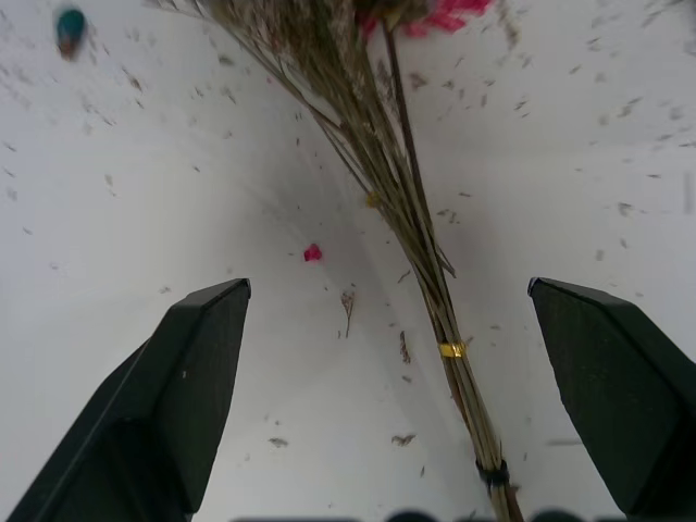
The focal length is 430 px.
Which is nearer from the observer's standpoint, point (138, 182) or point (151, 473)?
point (151, 473)

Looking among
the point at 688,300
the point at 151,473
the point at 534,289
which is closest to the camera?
the point at 151,473

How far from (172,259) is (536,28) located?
163mm

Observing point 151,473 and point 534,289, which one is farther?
point 534,289

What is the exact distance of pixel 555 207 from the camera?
0.503 ft

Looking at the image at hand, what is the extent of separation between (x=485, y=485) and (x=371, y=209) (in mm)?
108

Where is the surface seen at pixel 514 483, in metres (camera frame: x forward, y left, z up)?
(0.151, -0.060, -0.079)

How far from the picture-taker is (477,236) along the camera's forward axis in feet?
0.510

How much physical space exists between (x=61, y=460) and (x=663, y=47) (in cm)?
20.6

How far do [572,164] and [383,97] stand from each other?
7.3 centimetres

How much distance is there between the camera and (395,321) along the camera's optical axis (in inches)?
6.23

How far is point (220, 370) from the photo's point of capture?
84 mm

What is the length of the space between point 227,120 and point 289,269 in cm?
6.3

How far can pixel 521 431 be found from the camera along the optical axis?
5.95 inches

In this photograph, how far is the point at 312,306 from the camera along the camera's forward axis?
16.2 centimetres

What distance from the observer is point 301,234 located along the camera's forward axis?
0.163 meters

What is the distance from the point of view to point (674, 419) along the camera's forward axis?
6.0 centimetres

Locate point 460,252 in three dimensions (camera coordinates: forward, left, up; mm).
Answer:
(156, -41, 4)

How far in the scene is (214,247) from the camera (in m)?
0.167

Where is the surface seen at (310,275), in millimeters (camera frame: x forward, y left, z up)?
(163, 14, -5)

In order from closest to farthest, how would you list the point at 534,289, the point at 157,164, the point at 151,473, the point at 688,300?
the point at 151,473 < the point at 534,289 < the point at 688,300 < the point at 157,164

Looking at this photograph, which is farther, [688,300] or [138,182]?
[138,182]

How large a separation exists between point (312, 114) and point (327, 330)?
0.082 metres
